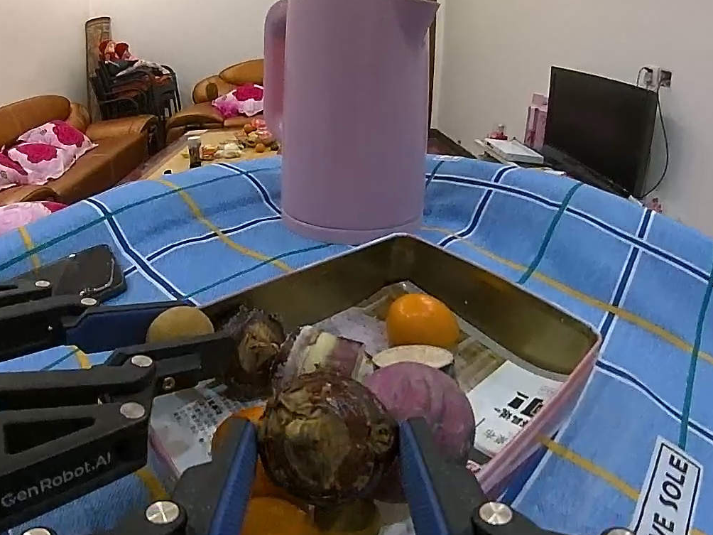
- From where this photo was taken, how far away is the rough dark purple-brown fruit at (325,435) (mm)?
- 115mm.
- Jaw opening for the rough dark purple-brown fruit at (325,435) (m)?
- 0.04m.
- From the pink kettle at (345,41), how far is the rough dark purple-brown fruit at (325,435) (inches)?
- 12in.
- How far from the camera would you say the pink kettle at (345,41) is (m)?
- 0.28m.
